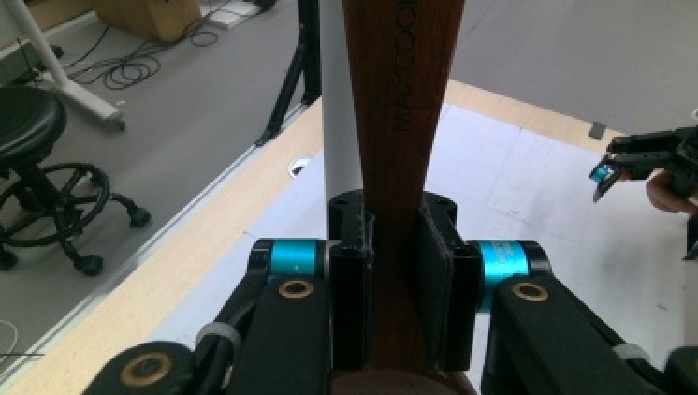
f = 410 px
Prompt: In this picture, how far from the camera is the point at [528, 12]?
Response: 2.32 m

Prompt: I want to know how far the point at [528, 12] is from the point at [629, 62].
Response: 0.63 m

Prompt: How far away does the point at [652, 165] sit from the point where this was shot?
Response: 0.41 m

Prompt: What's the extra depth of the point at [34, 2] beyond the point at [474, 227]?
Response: 1.54 m

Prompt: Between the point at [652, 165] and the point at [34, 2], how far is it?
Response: 2.70 m

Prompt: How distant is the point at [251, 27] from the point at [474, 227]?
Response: 2.06 m

